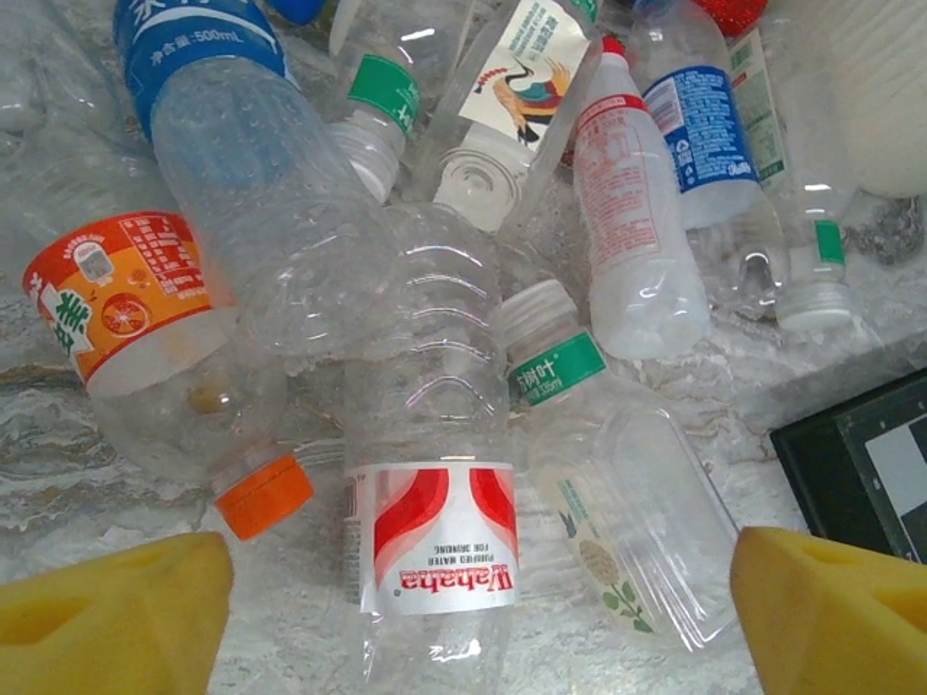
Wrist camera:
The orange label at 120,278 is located 151 millimetres from the end effector's fingertips.
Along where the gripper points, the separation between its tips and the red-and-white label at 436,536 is 73 millimetres.
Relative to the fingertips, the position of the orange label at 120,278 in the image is higher.
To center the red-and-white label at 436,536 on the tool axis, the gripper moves 13 millimetres left and 65 millimetres down.
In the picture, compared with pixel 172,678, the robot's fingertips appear higher.
